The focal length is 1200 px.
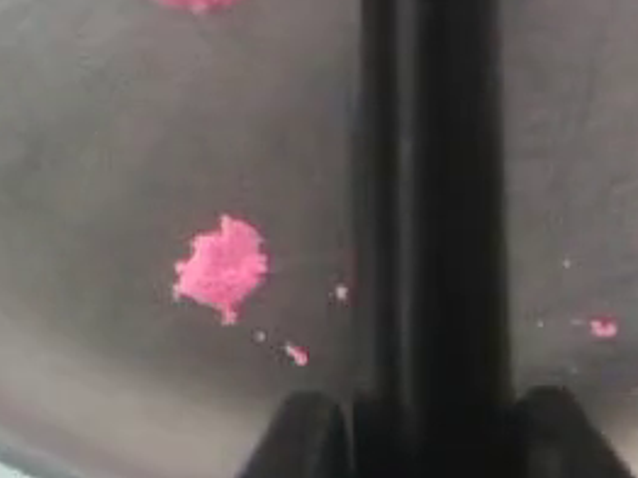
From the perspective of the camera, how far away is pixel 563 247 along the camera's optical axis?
168 millimetres

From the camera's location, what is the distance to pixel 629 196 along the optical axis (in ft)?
0.546

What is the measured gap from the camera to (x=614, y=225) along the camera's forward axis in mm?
167

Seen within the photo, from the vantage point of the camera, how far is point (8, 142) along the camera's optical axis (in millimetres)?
170

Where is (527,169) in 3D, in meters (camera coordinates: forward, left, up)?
(0.167, -0.029, 0.010)

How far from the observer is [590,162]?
166 mm

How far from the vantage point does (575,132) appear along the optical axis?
0.166 metres

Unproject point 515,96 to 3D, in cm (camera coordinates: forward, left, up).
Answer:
(16.6, -2.7, 2.0)

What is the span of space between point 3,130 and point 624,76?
0.086 m

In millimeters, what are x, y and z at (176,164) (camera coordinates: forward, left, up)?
(169, 20, 10)

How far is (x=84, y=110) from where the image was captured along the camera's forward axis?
168 mm

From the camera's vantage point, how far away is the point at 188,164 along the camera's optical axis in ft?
0.554

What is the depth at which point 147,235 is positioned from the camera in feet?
0.560
